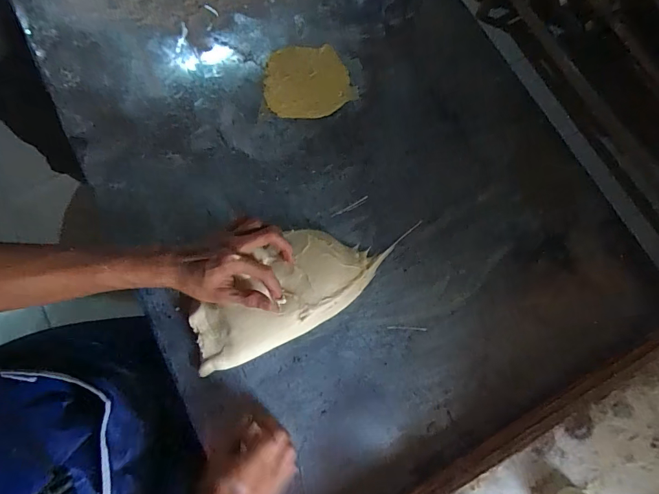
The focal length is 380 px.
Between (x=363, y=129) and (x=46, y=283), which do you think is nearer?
(x=46, y=283)

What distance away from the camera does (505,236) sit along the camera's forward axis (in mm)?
525

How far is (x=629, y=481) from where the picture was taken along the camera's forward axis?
0.401 m

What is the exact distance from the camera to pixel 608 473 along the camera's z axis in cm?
40.2

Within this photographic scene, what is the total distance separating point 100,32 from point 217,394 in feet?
1.941

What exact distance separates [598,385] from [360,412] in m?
0.281

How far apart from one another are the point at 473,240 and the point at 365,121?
8.87 inches

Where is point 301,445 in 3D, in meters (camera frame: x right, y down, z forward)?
(-0.033, 0.236, 0.453)

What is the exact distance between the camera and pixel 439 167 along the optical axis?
54.3 cm

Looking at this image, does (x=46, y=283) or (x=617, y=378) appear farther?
(x=617, y=378)

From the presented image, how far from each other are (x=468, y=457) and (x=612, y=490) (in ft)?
0.463

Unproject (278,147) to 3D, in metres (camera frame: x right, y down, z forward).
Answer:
(-0.072, -0.141, 0.542)

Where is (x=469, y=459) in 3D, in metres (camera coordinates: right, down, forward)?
(0.161, 0.244, 0.438)

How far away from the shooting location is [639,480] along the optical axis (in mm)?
401

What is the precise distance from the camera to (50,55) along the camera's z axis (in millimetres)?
601

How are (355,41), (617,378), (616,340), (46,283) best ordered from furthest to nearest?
1. (355,41)
2. (616,340)
3. (617,378)
4. (46,283)

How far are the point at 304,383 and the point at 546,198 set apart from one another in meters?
0.423

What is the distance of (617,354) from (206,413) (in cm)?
50.7

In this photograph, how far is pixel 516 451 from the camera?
41.1 centimetres

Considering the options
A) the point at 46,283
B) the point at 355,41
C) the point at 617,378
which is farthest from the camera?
the point at 355,41

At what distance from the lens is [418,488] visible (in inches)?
17.14

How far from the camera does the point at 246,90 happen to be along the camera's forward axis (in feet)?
1.838

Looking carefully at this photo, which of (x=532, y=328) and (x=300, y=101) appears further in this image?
(x=300, y=101)
